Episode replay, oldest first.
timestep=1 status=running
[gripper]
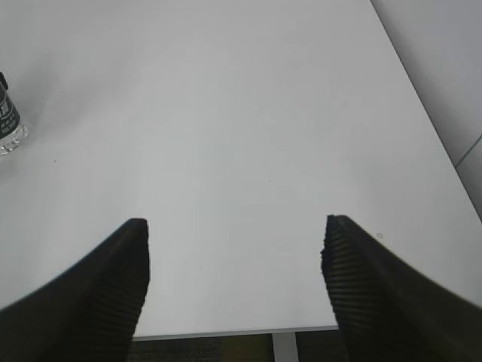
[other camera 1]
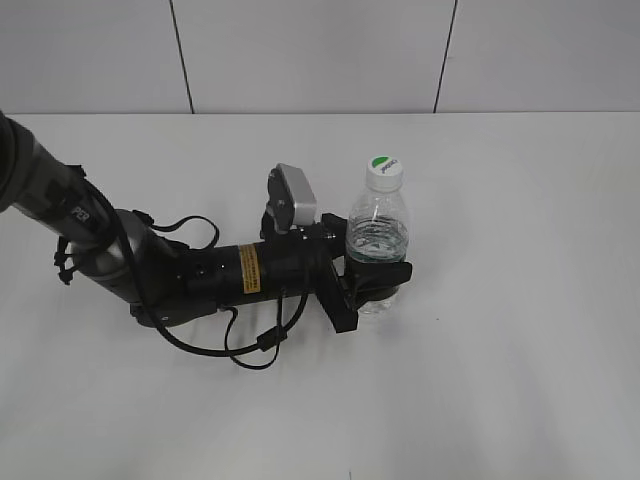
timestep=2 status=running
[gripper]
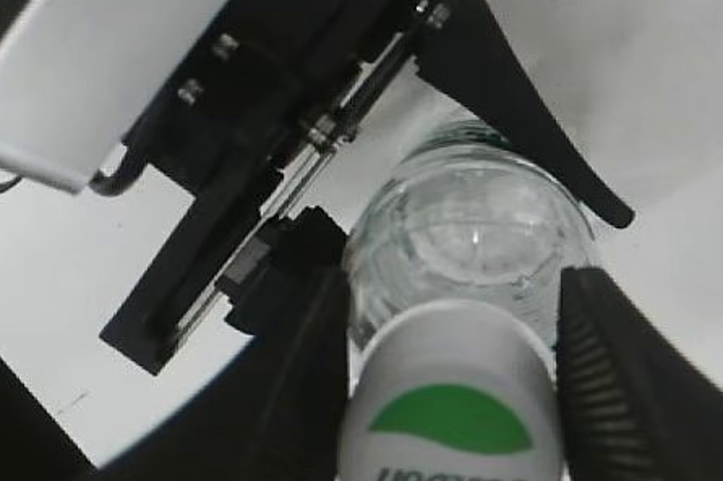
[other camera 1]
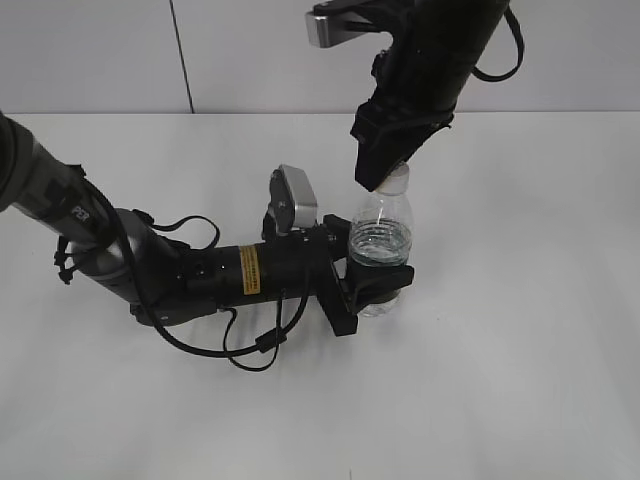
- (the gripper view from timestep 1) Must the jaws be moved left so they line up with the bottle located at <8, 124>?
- Yes
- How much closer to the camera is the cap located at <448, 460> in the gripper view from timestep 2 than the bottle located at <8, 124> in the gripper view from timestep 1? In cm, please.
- 31.2 cm
